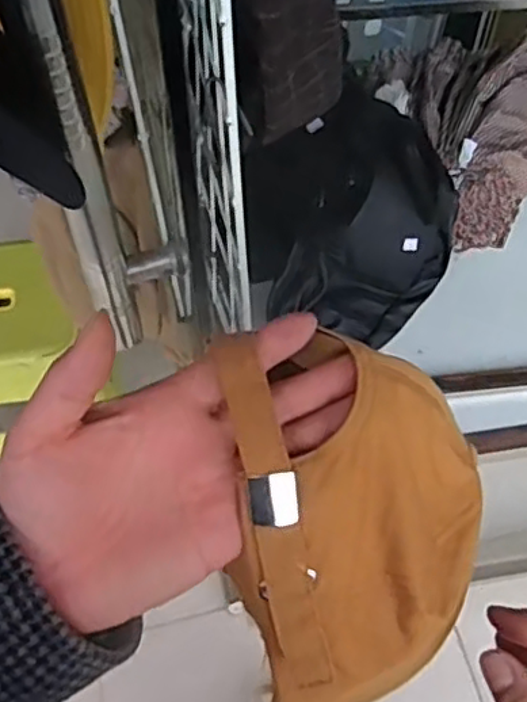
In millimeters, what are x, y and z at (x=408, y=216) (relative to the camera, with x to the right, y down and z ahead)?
(160, -150, 826)

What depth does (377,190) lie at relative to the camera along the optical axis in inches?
31.04

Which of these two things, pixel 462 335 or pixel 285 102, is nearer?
pixel 285 102

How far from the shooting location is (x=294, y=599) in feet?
1.02

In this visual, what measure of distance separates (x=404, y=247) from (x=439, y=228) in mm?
59

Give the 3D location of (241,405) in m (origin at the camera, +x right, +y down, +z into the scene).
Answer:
(-0.008, 0.021, 0.315)

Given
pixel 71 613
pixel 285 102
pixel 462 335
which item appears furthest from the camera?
pixel 462 335

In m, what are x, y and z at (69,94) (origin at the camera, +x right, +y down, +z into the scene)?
(-0.117, -0.157, 0.455)

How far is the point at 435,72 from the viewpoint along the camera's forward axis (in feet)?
3.29

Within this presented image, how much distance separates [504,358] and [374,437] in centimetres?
61.2

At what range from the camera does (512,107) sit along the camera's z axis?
942 mm

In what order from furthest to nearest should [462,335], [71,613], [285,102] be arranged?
[462,335] → [285,102] → [71,613]

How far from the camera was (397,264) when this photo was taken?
84.7 centimetres

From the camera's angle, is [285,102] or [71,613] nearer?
[71,613]

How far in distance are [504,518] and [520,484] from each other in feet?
0.24

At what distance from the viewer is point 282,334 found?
33.4cm

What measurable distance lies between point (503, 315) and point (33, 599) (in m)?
0.73

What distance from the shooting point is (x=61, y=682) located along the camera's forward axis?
0.30 m

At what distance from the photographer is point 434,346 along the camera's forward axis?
0.87 meters

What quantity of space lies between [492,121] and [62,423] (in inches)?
30.43

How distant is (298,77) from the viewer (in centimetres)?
42.7

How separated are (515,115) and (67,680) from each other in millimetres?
857
